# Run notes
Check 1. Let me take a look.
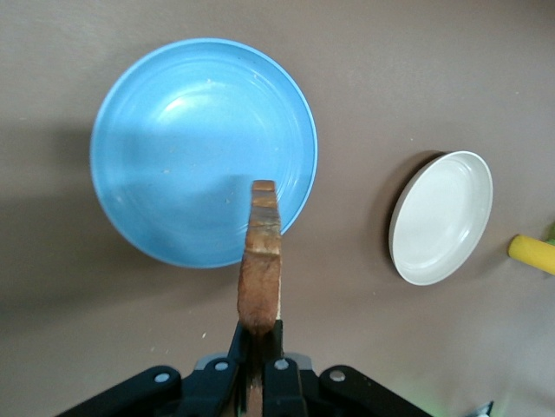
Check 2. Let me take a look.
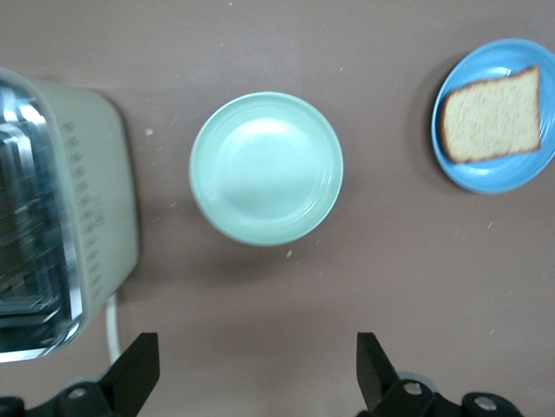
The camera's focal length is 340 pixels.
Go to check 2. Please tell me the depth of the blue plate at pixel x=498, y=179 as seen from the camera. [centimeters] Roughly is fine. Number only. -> 48
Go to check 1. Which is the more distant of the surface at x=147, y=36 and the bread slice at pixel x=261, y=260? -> surface at x=147, y=36
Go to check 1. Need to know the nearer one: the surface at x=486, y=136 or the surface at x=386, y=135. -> surface at x=386, y=135
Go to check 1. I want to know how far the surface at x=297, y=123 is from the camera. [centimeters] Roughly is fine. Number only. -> 33
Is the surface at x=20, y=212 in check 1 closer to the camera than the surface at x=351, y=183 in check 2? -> Yes.
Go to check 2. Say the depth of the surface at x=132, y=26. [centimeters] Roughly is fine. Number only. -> 41
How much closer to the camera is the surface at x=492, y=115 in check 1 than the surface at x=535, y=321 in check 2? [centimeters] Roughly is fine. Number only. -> 8
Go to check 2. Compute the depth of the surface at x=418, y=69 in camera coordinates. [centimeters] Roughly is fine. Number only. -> 45
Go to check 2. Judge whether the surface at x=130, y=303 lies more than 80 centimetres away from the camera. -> No.
